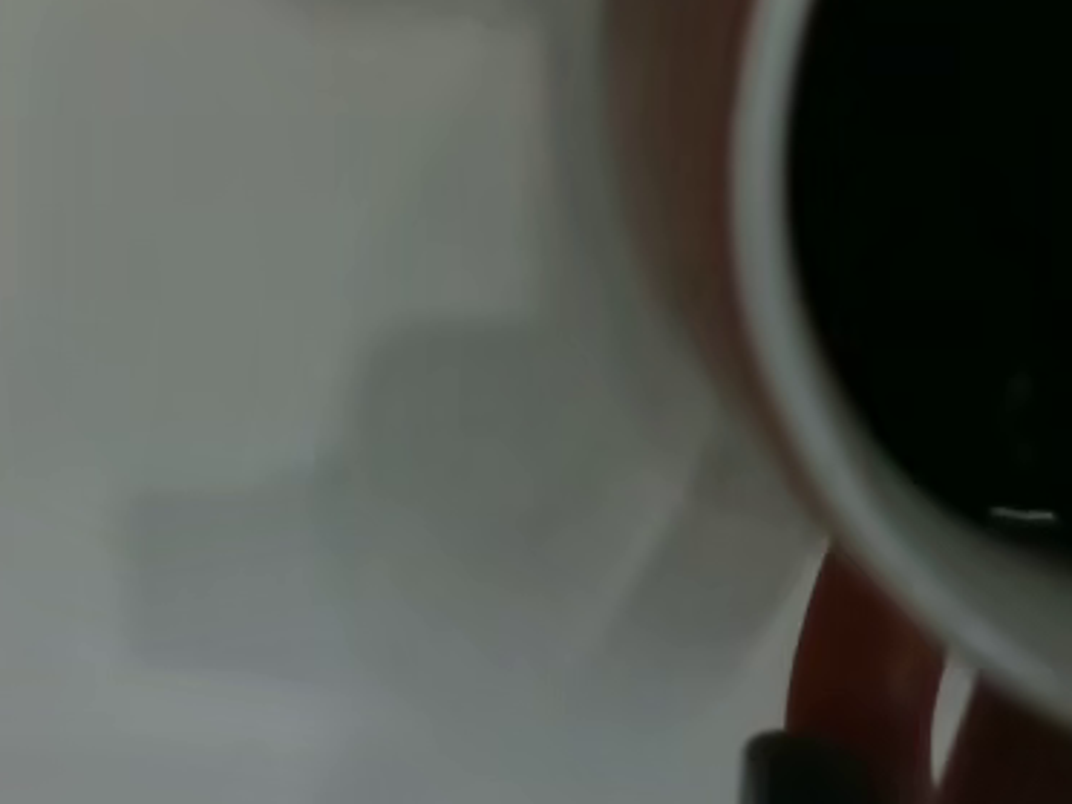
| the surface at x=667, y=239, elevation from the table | 0.0 centimetres. |
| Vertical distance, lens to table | 20.8 centimetres. |
